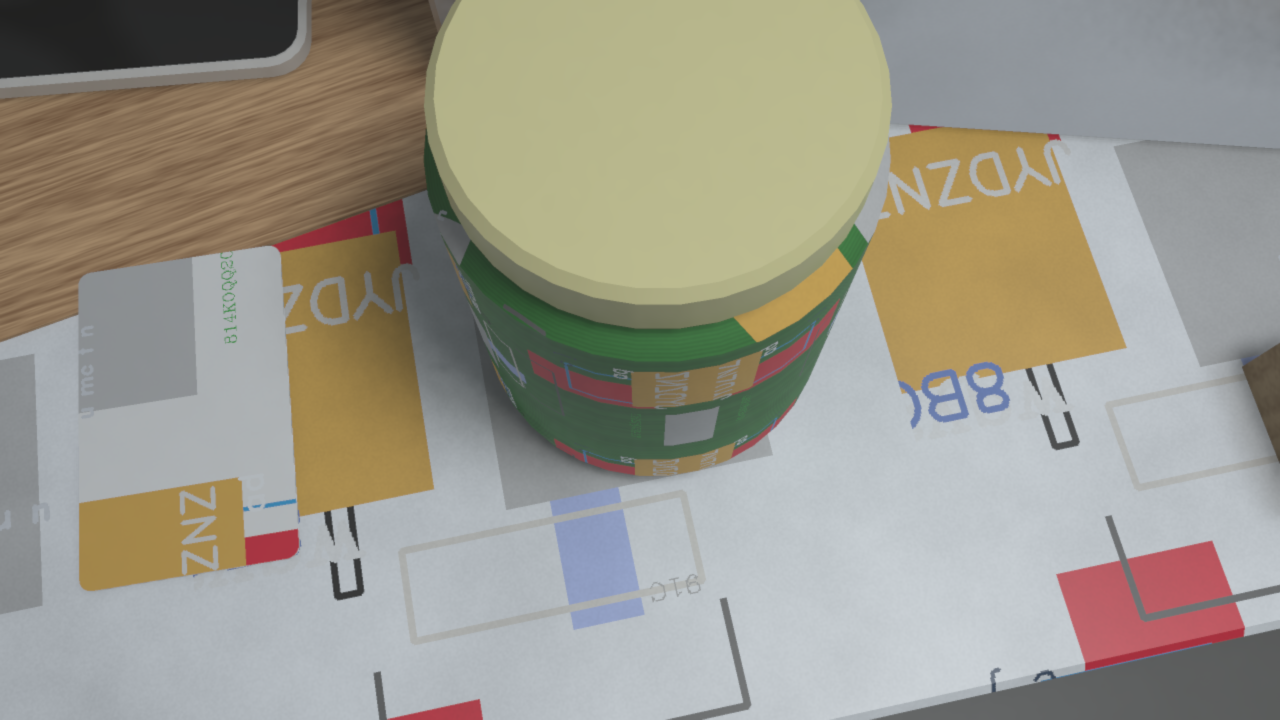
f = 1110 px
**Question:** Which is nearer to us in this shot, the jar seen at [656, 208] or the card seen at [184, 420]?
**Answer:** The jar.

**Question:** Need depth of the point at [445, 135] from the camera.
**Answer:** 18.7 cm.

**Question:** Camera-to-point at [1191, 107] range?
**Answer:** 29.7 cm.

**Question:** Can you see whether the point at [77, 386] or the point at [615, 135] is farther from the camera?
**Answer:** The point at [77, 386].

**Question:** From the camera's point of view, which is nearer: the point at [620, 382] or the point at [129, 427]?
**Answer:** The point at [620, 382].

